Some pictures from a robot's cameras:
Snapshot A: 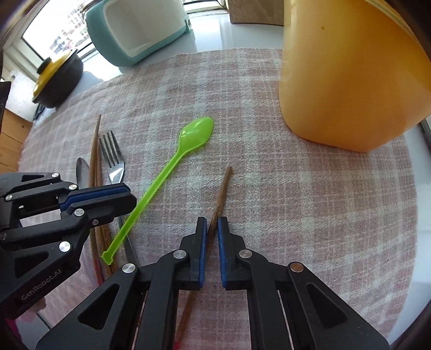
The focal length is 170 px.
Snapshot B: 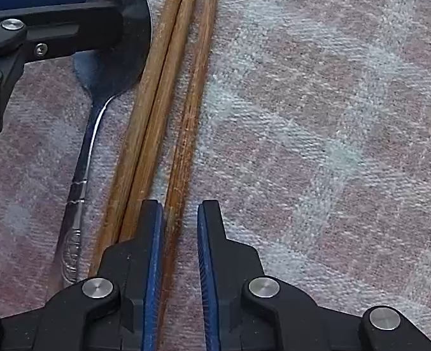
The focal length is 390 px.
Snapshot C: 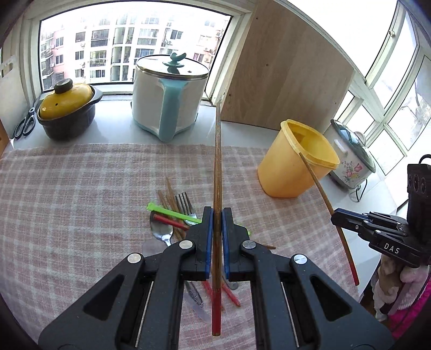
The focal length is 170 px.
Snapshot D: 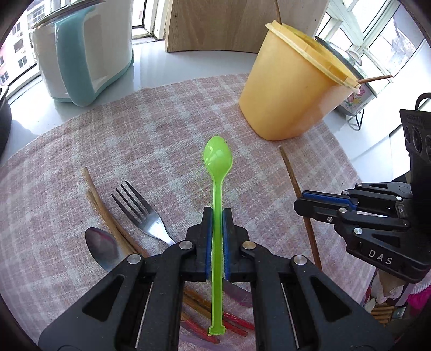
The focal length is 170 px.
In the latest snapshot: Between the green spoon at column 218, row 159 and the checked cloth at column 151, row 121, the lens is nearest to the green spoon.
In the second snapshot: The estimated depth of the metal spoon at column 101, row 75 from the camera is 6 in.
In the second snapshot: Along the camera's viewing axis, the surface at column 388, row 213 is 5 in out.
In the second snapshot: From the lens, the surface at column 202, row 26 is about 5 in away.
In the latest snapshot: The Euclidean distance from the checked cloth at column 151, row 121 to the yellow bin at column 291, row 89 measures 6 in.
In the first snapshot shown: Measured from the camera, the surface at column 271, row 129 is 5 in away.
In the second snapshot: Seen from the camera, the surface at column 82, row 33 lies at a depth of 5 in.
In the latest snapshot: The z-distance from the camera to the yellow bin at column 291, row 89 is 6 in.
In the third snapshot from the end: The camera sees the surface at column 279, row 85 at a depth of 5 in.
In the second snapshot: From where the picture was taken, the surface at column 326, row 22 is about 5 in away.
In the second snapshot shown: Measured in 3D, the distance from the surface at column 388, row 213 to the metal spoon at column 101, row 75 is 5 in.
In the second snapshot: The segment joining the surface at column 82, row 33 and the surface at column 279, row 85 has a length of 3 in.
